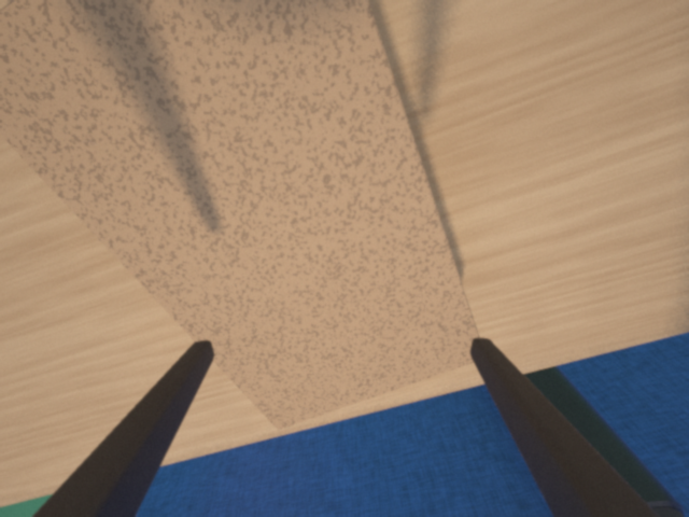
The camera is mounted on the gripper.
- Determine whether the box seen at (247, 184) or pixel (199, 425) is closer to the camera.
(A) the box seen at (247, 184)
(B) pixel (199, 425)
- A
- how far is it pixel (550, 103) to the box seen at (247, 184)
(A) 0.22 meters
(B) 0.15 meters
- B
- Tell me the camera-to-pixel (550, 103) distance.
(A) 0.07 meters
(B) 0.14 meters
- B
